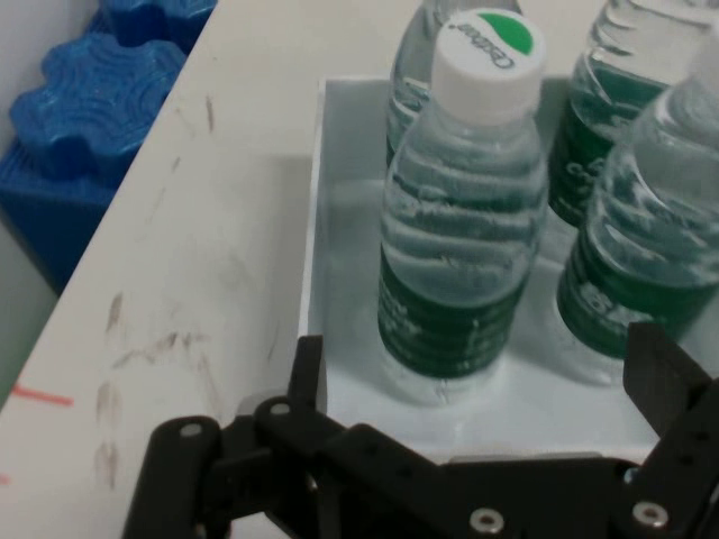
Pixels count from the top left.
> Is the spot at pixel <52, 319> less than 70 cm from the camera?
1. Yes
2. No
1
> Which is at less depth: the spot at pixel <396, 26> or the spot at pixel <531, 284>?
1. the spot at pixel <396, 26>
2. the spot at pixel <531, 284>
2
> Tell me how far into the scene the spot at pixel <651, 500> sits, measured from the camera.
1. 9.9 cm
2. 6.3 cm
3. 4.0 cm
1
> Of the spot at pixel <578, 366> and the spot at pixel <117, 241>, which has the smaller depth?
1. the spot at pixel <117, 241>
2. the spot at pixel <578, 366>
2
